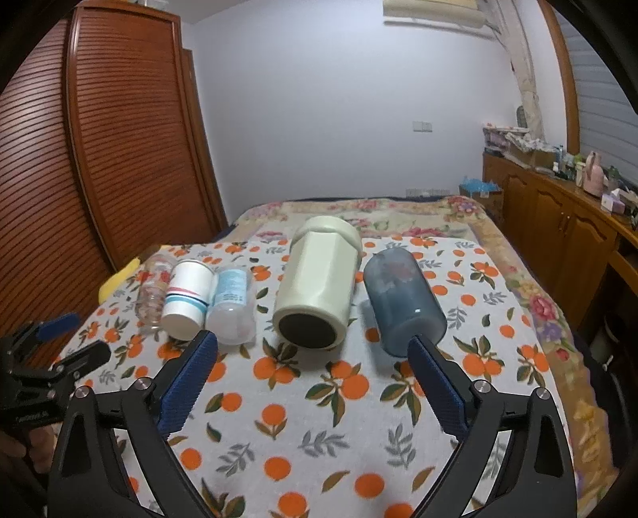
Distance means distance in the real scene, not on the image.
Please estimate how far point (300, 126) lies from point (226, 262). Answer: 188.8 centimeters
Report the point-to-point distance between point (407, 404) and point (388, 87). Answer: 216.2 centimeters
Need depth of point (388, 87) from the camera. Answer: 156.0 centimeters
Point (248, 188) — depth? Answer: 228.7 centimeters
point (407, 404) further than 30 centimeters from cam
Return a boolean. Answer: false
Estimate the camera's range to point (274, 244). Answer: 44.3 centimeters
